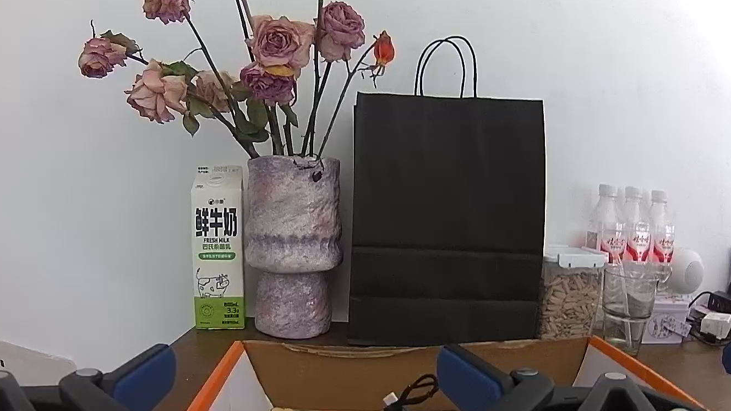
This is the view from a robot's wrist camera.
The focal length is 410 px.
[INFO] the milk carton located at (217, 192) long side (cm): 23.6
[INFO] the white bottle located at (605, 234) observed depth (cm): 51.7
[INFO] object width the milk carton located at (217, 192) (cm): 7.2
